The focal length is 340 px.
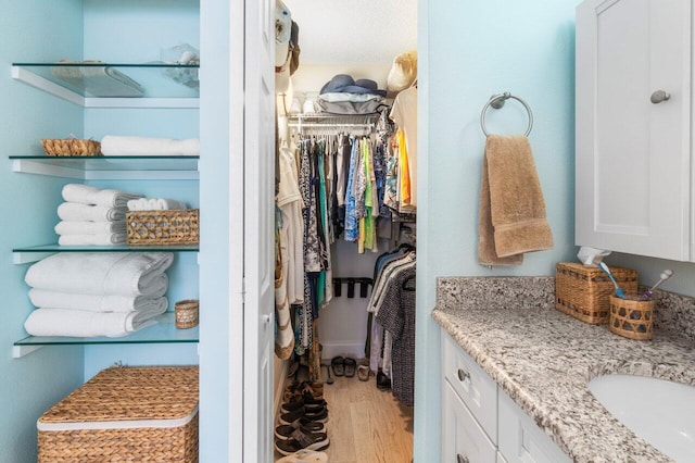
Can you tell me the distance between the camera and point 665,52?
2.64 feet

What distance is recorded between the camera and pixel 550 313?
1.15 m

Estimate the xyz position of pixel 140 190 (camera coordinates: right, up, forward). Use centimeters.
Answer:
(-72, 14, 117)

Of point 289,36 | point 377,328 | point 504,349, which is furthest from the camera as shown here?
point 377,328

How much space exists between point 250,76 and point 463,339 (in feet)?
2.97

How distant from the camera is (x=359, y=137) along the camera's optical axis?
261cm

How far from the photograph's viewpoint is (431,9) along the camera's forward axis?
3.92ft

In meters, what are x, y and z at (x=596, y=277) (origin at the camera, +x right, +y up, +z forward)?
(0.75, -0.14, 1.03)

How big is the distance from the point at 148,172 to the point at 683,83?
150cm

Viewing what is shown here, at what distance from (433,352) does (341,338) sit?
6.34ft

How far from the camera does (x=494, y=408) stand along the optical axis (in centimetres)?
79

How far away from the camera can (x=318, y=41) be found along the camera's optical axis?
8.07ft

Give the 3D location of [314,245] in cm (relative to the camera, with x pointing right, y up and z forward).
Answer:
(-23, -10, 241)

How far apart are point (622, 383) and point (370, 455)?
1.41 metres

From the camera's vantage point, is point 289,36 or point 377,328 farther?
point 377,328

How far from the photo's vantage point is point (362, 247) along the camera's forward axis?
252 cm

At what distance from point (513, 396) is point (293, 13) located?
231cm

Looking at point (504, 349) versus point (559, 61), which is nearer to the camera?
point (504, 349)

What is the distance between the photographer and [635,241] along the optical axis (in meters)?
0.90

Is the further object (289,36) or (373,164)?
(373,164)

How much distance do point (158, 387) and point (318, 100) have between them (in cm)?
220

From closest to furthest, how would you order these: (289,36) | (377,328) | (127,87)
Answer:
(127,87), (289,36), (377,328)

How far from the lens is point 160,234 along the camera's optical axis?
1.03 m
